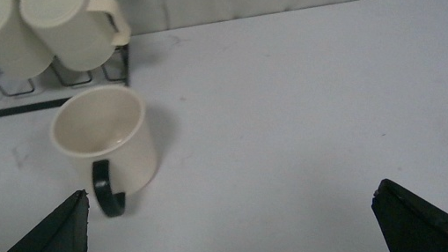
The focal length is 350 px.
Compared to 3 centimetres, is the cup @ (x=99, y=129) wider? Yep.
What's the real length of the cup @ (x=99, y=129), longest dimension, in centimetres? 11.8
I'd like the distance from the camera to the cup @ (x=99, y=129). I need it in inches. 16.3
